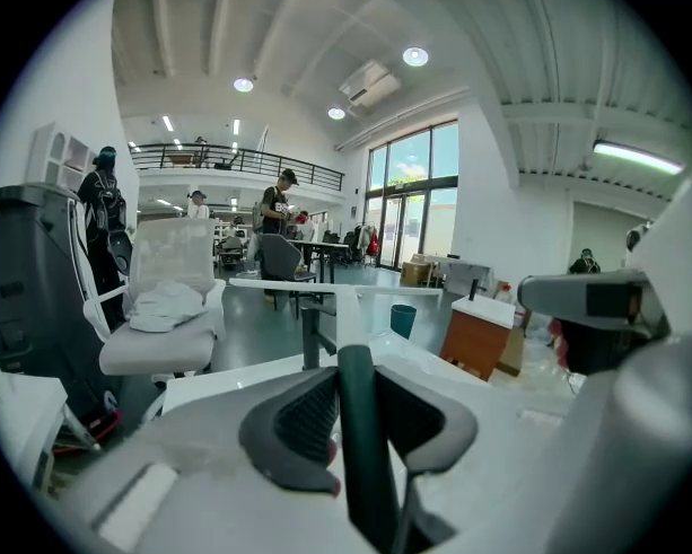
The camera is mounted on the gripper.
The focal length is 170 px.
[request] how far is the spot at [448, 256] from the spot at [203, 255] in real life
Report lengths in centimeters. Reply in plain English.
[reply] Going straight from the spot at [203, 255] to the spot at [448, 256] covers 360.0cm.
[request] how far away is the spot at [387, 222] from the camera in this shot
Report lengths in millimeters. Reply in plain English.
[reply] Relative to the camera, the spot at [387, 222] sits at a depth of 5113mm.
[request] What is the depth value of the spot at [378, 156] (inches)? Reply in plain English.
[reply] The depth of the spot at [378, 156] is 197.1in.
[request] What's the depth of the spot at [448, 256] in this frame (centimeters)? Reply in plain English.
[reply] From the lens, the spot at [448, 256] is about 305.1cm away.
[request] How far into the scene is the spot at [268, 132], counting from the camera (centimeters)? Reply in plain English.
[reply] The spot at [268, 132] lies at roughly 448.3cm from the camera.
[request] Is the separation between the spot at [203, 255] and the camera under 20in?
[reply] No
